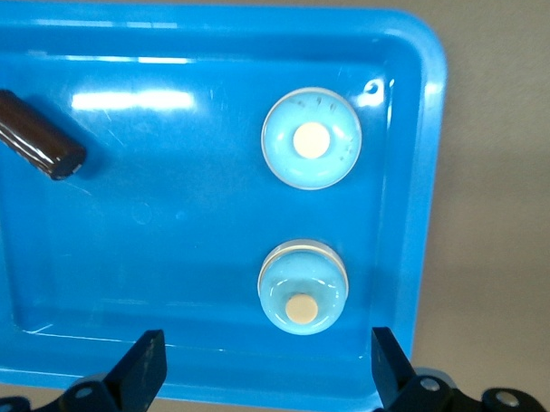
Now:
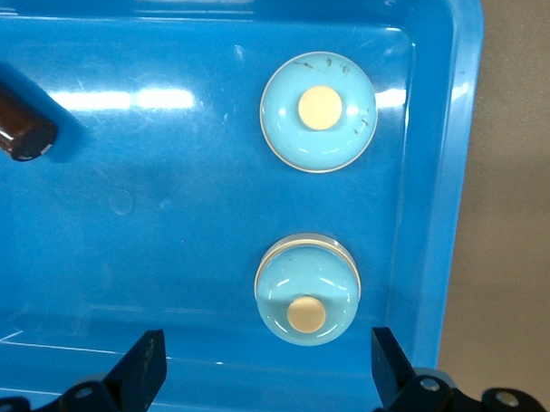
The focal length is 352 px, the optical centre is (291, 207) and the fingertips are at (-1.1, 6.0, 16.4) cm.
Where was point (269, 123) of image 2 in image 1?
[269, 150]
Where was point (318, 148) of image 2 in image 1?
[310, 171]
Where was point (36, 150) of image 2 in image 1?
[69, 170]
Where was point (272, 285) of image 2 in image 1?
[273, 284]
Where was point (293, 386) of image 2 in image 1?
[289, 368]
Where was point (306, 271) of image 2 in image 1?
[301, 273]
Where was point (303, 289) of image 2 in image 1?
[299, 287]
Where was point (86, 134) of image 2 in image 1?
[111, 155]
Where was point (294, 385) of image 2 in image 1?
[290, 367]
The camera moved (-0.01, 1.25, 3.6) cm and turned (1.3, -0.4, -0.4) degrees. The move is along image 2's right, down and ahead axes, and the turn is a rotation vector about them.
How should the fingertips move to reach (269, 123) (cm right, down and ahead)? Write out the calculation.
Same point in image 1: (269, 150)
Lens distortion: small
With the camera's turn undone = (269, 150) rotated by (-1.3, 0.4, 0.4) degrees = (272, 158)
Disparity in y = 158 - 123 = 35 px
Pixels from centre = 158 - 207 = -49 px
Depth = (focal length * move down - pixels from centre * move ahead) / disparity = (352 * 1.25 - (-49) * 3.6) / 35 = (440 - (-176.4)) / 35 = 616.4 / 35 = 17.6 cm
Right of the camera = (x - centre x) * depth / focal length = (269 - 291) * 17.6 / 352 = -1.1 cm
Down from the camera = (y - centre y) * depth / focal length = (123 - 207) * 17.6 / 352 = -4.2 cm
From the fingertips = (right, down, depth) - fingertips = (-1.1, -4.2, 17.6) - (-1.1, 6.0, 16.4) = (0.0, -10.2, 1.2) cm
Between the fingers? no
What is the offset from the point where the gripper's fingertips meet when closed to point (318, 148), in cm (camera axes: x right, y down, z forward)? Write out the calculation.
Same point in image 1: (310, 171)
Lens distortion: small
With the camera's turn undone = (310, 171) rotated by (-1.3, 0.4, 0.4) degrees = (313, 179)
Disparity in y = 179 - 148 = 31 px
Pixels from centre = 179 - 207 = -28 px
Depth = (focal length * move down - pixels from centre * move ahead) / disparity = (352 * 1.25 - (-28) * 3.6) / 31 = (440 - (-100.8)) / 31 = 540.8 / 31 = 17.4 cm
Right of the camera = (x - centre x) * depth / focal length = (318 - 291) * 17.4 / 352 = 1.3 cm
Down from the camera = (y - centre y) * depth / focal length = (148 - 207) * 17.4 / 352 = -2.9 cm
From the fingertips = (right, down, depth) - fingertips = (1.3, -2.9, 17.4) - (-1.1, 6.0, 16.4) = (2.4, -8.9, 1.0) cm
Between the fingers? no
